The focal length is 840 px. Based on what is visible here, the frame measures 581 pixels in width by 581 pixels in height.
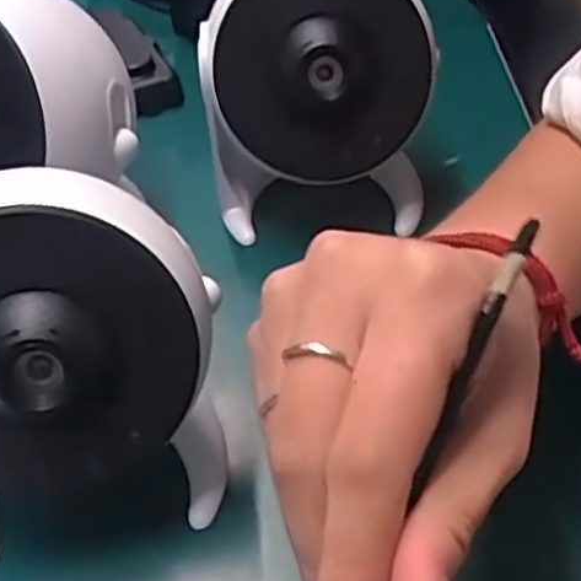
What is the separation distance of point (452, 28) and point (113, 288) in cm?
41.7

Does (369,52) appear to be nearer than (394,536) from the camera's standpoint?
No

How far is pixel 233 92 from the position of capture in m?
0.420

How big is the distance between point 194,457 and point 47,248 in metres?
0.112

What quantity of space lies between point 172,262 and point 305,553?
16.5cm

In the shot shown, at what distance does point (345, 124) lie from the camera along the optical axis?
1.381ft

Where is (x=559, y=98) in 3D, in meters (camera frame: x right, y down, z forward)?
(0.111, -0.079, 0.349)

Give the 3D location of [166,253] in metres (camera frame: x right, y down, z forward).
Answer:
(-0.047, -0.014, 0.326)

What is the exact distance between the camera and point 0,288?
0.912ft

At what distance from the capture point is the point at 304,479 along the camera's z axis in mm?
179

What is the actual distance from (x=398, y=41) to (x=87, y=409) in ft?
0.761

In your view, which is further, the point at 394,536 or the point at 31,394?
the point at 31,394

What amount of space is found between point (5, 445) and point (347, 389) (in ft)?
0.524

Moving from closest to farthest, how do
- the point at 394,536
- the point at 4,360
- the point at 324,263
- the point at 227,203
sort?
the point at 394,536
the point at 324,263
the point at 4,360
the point at 227,203

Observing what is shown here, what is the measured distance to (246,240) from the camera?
463mm

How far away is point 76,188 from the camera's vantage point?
12.33 inches

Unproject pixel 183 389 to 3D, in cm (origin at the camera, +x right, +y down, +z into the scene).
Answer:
(-3.8, 3.6, 30.2)

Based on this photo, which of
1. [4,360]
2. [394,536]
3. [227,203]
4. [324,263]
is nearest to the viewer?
[394,536]

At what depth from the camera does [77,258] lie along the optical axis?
280 mm

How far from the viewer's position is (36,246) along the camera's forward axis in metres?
0.275

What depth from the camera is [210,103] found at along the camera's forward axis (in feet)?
1.421
